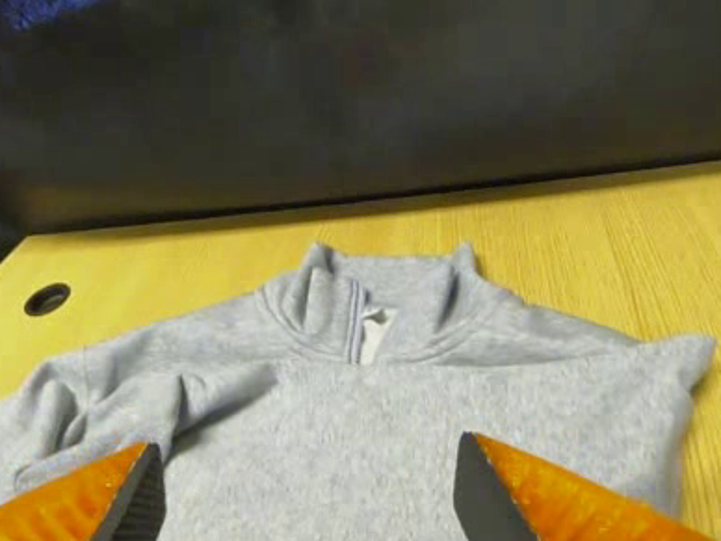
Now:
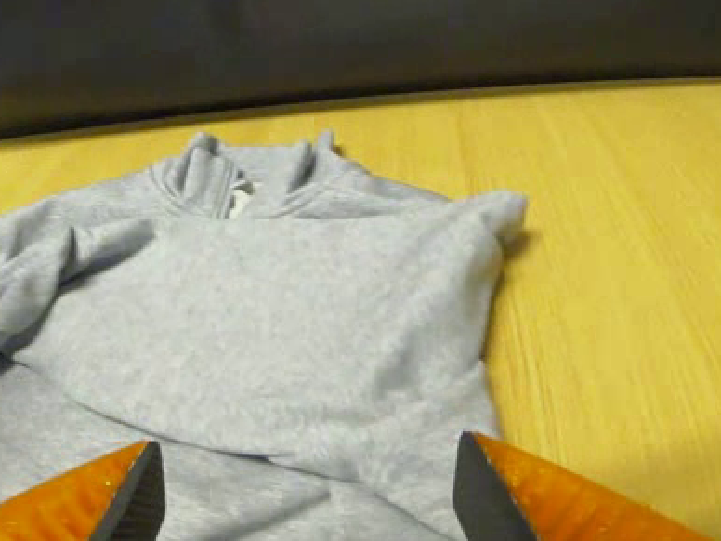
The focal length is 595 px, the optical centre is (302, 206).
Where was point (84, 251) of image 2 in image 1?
[197, 405]
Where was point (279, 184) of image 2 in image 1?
[422, 319]
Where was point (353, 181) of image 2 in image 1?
[511, 317]
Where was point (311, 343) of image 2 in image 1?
hidden
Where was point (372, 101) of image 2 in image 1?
[505, 191]
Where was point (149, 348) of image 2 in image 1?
[290, 532]
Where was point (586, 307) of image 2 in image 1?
out of view
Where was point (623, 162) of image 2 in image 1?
out of view
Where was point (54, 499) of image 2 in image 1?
on the gripper
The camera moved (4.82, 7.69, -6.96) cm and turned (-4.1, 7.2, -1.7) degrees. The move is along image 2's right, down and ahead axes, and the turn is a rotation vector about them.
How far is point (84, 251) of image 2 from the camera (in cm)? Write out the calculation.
In image 1: (197, 405)
Lens distortion: too large to triangulate
Estimated depth ~ 44.2 cm
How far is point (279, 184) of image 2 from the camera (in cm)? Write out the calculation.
In image 1: (422, 319)
Lens distortion: too large to triangulate
Estimated depth ~ 47.3 cm
